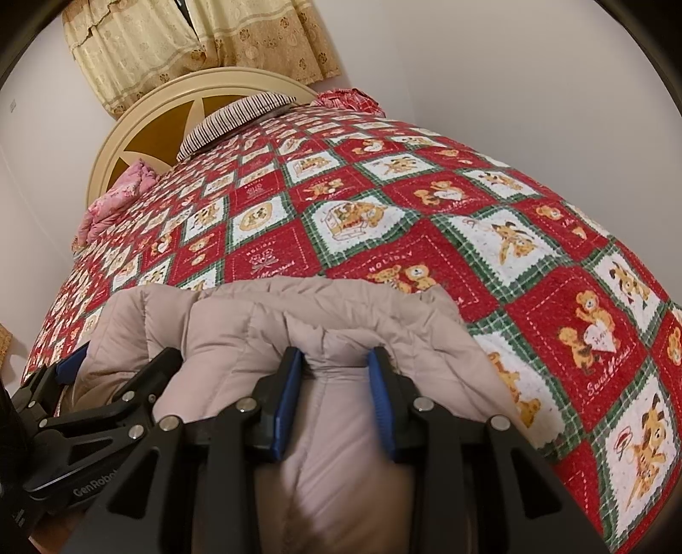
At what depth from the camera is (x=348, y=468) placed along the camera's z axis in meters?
0.077

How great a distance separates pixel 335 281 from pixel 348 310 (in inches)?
0.91

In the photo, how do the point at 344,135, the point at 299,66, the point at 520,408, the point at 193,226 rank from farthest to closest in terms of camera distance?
the point at 299,66, the point at 344,135, the point at 193,226, the point at 520,408

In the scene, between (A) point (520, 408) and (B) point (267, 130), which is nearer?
(A) point (520, 408)

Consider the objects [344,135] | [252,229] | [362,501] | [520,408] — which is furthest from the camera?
[344,135]

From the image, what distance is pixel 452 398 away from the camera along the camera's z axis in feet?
0.298

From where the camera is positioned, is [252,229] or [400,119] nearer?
[252,229]

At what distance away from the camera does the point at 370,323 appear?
0.126m

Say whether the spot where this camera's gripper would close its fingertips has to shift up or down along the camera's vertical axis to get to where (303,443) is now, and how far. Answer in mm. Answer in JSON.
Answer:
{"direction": "down", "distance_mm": 19}

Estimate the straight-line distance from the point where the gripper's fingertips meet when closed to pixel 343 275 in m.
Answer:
0.083

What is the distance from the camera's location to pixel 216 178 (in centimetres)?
55.4

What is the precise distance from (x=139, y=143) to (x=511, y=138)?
6.796 feet

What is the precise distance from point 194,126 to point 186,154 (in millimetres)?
379

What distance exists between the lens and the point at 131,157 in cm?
114.0

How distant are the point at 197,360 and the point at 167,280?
244mm

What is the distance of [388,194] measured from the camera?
0.256 metres

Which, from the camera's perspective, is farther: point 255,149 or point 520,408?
point 255,149

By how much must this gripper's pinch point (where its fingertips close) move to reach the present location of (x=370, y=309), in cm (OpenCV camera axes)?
(1.8, -2.7, 0.1)

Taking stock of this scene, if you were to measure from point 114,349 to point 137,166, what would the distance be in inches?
65.10

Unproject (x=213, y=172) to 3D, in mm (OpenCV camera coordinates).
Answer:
(-324, -319, 605)

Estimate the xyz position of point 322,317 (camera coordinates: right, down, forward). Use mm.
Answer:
(-5, 13, 128)

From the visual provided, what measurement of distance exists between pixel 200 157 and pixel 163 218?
0.720 meters

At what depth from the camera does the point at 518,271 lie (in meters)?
0.141

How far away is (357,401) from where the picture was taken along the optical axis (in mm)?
102

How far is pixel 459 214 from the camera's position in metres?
0.204

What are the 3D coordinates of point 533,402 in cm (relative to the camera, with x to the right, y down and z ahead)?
(9.3, 5.2, 8.7)

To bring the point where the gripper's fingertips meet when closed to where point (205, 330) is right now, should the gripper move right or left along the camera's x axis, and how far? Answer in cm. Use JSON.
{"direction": "left", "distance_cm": 6.6}
